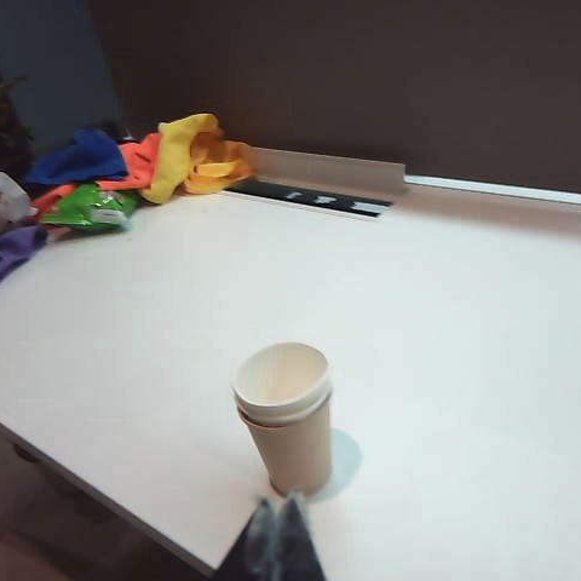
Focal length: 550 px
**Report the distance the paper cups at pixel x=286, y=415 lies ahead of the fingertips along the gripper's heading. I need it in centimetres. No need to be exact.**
23 centimetres

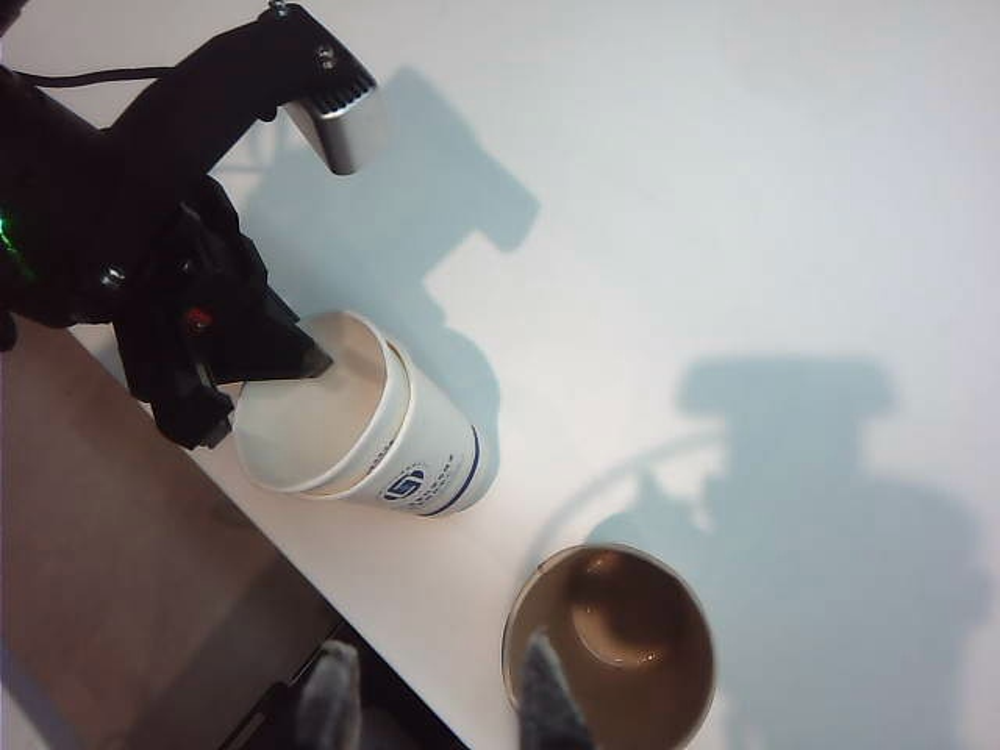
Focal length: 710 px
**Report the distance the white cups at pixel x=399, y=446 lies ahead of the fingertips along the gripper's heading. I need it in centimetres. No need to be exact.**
15 centimetres

